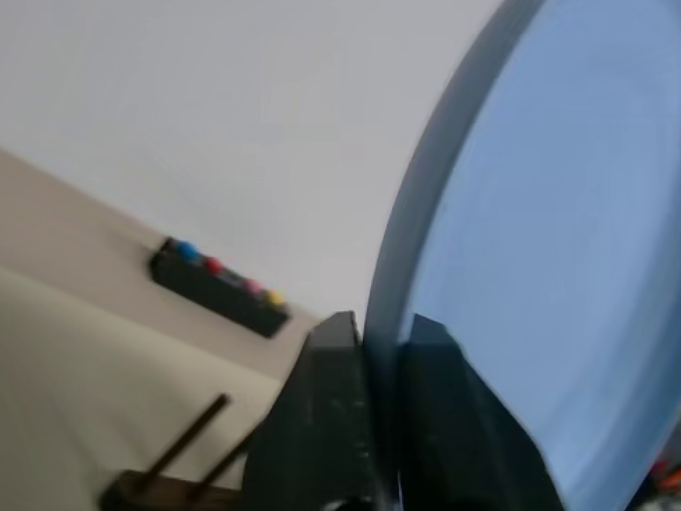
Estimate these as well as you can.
please estimate depth for pixel (655, 397)
(in cm) A rough figure will do.
20 cm
Quick one: depth of pixel (561, 327)? (in cm) A rough figure will do.
18 cm
Who's closer to the camera, pixel (431, 386) or pixel (558, 124)?
Pixel (431, 386)
i need the depth for pixel (452, 352)
(in cm) A rough figure will do.
8 cm
Which is farther away in this picture, pixel (402, 228) or pixel (589, 327)?
Pixel (589, 327)
dist pixel (561, 327) to pixel (402, 228)? (in cm) A rough figure will do.
11 cm
